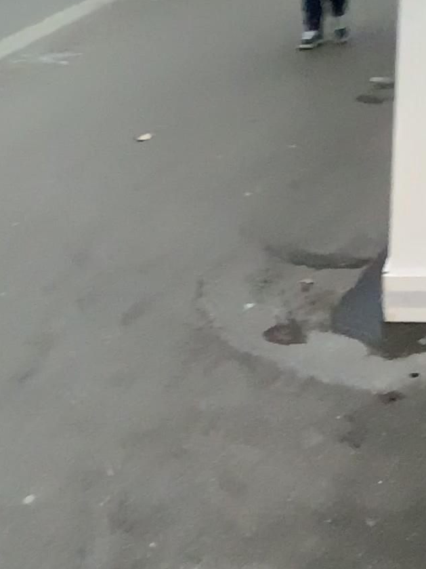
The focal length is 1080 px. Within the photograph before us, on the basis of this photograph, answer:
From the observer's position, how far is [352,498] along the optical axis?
7.65ft

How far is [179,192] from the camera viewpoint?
4.34 metres

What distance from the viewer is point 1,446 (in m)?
2.68

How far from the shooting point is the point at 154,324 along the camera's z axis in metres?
3.24

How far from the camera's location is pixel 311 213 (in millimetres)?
4019

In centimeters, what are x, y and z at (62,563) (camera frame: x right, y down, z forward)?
(-31, 58, 222)

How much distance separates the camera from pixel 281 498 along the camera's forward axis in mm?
2361

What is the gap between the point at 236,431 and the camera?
8.67ft

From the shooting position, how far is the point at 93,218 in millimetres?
4165

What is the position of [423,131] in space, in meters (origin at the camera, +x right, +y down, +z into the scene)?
(0.57, -0.41, 2.91)

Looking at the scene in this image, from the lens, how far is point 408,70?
286 cm
